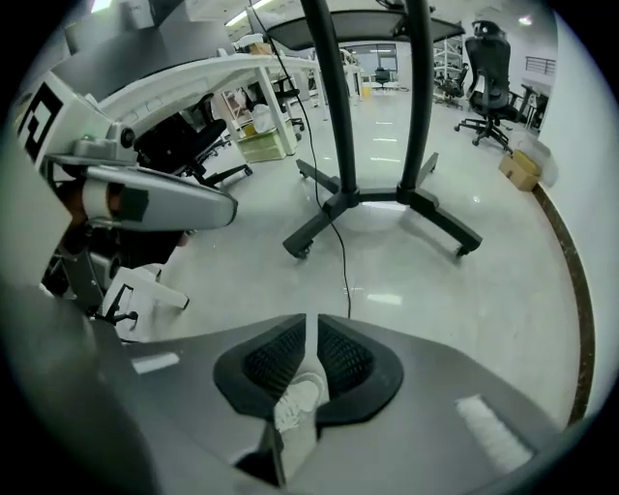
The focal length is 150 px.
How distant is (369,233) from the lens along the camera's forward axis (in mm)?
493

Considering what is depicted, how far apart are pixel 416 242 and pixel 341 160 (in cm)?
35.5

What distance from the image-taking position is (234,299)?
0.467 meters

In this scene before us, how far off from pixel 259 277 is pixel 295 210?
13.15 inches

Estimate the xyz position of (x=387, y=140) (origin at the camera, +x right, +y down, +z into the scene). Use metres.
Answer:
(0.574, -0.797, 0.910)

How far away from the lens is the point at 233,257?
1.892 ft

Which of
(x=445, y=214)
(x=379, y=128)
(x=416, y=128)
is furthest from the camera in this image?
(x=379, y=128)

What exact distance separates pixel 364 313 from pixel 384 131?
4.842 ft

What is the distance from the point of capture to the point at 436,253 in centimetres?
39.1

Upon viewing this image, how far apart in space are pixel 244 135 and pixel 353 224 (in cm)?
116.1

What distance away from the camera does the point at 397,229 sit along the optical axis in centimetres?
47.7

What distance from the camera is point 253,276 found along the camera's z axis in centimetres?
50.0

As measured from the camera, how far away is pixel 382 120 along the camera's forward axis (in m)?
1.249

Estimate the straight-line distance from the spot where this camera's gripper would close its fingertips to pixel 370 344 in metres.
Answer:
0.057

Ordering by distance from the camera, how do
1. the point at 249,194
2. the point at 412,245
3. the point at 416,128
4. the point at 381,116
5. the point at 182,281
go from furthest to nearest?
the point at 381,116
the point at 249,194
the point at 182,281
the point at 412,245
the point at 416,128

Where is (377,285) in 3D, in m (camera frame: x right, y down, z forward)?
(0.187, 0.118, 0.391)

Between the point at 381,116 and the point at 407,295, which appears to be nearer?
the point at 407,295

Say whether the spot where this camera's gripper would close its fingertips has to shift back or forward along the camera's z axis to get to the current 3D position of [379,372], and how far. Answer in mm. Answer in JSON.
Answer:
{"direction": "back", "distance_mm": 60}

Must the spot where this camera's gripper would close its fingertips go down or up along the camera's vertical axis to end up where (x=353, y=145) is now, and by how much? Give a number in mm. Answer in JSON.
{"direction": "up", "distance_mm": 311}

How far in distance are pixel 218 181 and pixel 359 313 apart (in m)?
1.109

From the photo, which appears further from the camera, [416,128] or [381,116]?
[381,116]

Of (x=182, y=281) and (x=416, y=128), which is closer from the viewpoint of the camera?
(x=416, y=128)

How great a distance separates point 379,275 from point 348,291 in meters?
0.105

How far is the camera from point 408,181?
375 mm

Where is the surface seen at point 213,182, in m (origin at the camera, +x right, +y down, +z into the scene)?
(-0.671, -0.423, 0.837)

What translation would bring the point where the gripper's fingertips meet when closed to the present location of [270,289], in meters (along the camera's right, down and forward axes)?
(-0.131, 0.095, 0.353)

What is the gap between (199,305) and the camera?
18.98 inches
